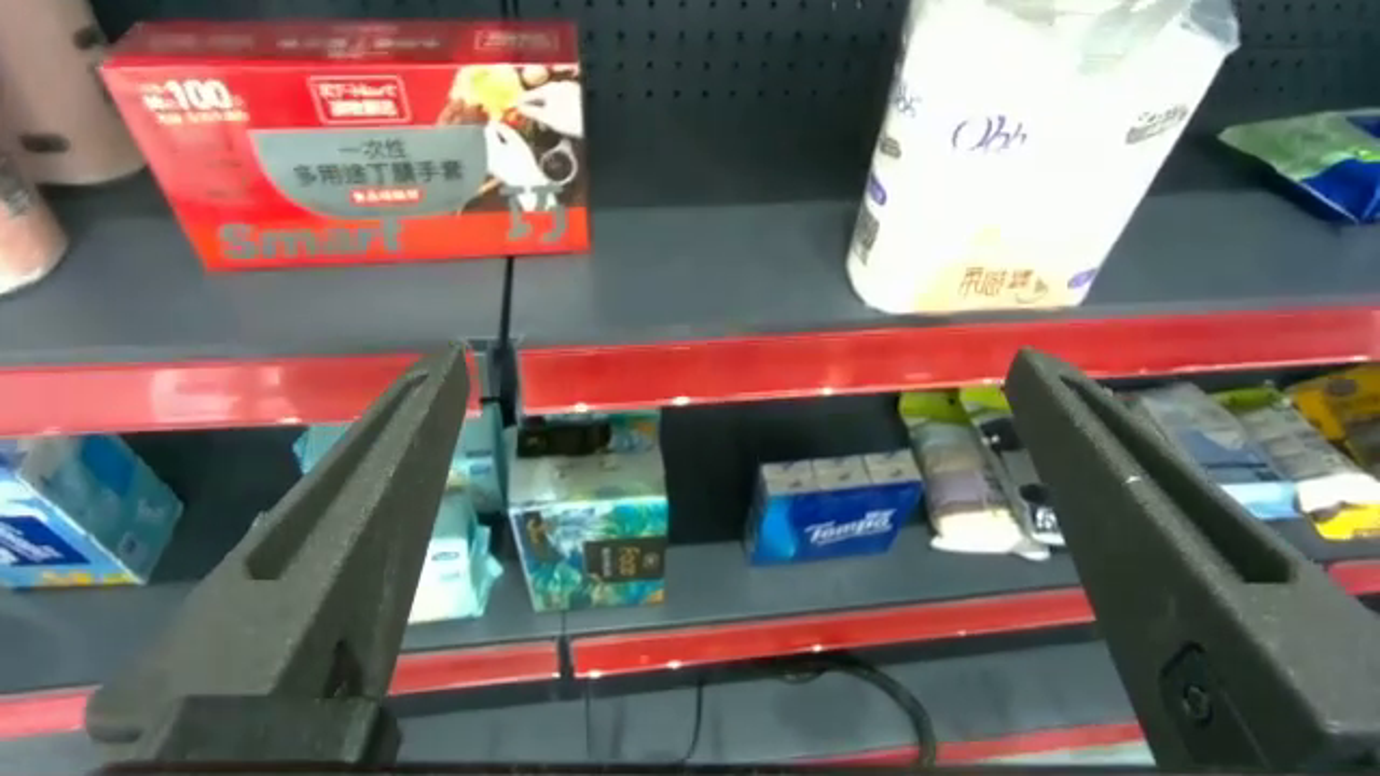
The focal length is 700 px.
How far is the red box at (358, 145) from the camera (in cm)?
37.7
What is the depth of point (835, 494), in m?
0.68
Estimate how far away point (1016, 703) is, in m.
1.10
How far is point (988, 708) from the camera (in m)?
1.09
